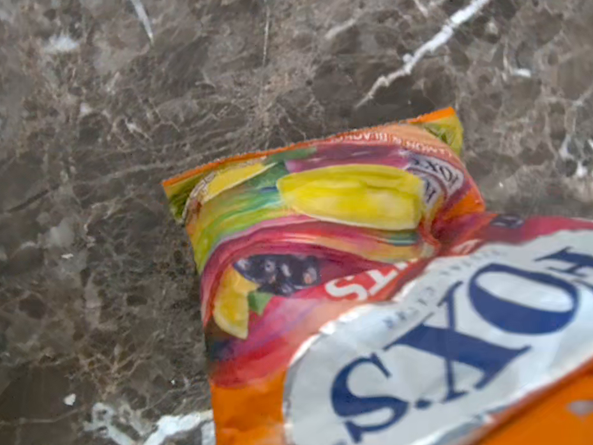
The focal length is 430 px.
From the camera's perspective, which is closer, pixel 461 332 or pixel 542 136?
pixel 461 332

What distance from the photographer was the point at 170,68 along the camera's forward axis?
19.3 cm

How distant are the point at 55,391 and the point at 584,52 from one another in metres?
0.284

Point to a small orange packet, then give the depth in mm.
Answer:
(511, 382), 72 mm

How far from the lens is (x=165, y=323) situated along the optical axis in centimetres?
17.1

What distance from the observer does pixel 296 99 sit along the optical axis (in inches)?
7.78

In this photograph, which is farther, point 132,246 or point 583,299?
point 132,246

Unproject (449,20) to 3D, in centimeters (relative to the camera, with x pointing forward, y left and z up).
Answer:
(21.7, -7.6, 9.4)

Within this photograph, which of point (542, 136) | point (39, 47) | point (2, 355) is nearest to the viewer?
point (2, 355)

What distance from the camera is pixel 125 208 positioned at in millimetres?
178

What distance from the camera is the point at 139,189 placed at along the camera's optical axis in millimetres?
181

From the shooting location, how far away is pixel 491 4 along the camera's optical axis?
221mm

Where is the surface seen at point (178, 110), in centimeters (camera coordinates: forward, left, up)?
(19.0, 5.2, 4.6)

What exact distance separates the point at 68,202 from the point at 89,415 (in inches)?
3.14

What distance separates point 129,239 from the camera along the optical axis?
0.176 metres

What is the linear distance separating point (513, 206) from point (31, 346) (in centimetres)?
21.2

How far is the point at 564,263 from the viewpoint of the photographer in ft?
0.293

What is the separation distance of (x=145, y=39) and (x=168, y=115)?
3.6cm
